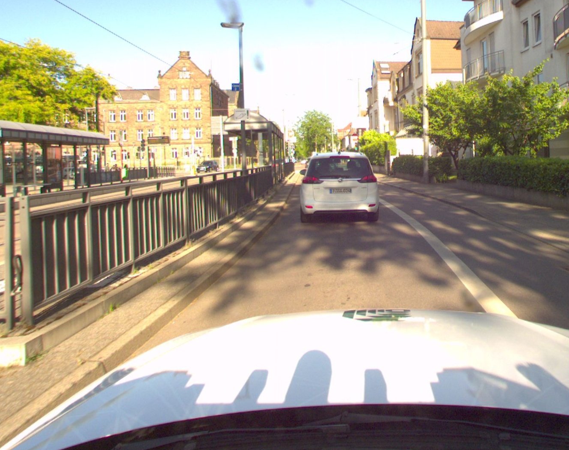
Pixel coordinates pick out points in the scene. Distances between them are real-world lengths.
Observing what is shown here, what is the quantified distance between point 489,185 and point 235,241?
9.32 m

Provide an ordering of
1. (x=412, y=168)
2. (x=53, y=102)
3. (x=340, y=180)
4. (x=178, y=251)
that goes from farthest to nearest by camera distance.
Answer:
(x=53, y=102)
(x=412, y=168)
(x=340, y=180)
(x=178, y=251)

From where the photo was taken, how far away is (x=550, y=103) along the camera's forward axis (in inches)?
480

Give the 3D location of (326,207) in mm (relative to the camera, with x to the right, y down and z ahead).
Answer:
(925, -367, 8849)

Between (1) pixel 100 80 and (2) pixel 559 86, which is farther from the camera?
(1) pixel 100 80

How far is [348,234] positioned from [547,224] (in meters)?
4.07

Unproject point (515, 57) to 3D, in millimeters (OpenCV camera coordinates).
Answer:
(11188, -7898, 17514)

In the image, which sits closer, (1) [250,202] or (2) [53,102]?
(1) [250,202]

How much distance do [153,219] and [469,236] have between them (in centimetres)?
527

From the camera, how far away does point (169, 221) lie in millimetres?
5948

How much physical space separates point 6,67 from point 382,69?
38774mm

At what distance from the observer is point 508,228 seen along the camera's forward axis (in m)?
7.78

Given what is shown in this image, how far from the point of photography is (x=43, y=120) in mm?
38721

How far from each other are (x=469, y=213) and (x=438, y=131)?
380 inches

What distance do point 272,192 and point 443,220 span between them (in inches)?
300

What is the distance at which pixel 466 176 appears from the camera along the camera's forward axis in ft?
48.0

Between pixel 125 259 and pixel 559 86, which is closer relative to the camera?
pixel 125 259

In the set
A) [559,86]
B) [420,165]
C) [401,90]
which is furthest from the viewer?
[401,90]

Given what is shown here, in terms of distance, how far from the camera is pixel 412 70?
3913cm

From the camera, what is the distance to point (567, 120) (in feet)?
39.5

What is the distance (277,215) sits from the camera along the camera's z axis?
1074cm

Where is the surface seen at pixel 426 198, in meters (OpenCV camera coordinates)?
(5.04, -0.85, 14.04)

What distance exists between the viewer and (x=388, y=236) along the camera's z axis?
773 cm
